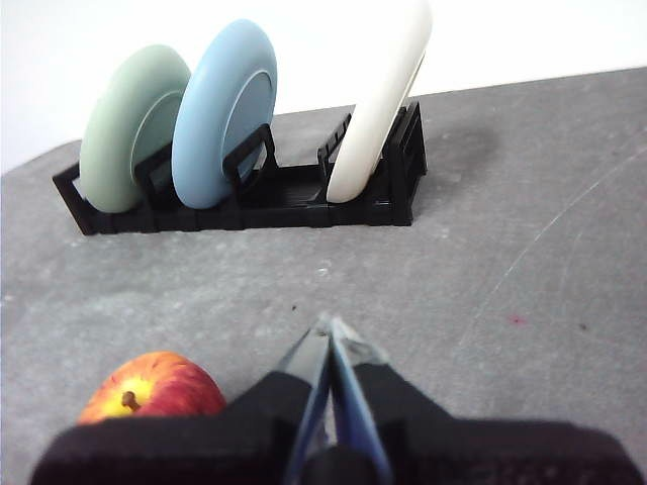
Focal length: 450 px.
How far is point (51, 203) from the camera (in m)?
0.69
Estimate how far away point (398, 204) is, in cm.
41.3
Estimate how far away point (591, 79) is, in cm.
63.1
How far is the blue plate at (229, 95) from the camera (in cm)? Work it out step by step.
Actual size: about 17.5 cm
Edges: (177, 194), (266, 35)
Size in the image = sqrt((266 - 177)^2 + (194 - 35)^2) = 182 px
Depth = focal length * actual size / size in the image = 450 * 17.5 / 182 = 43.3 cm
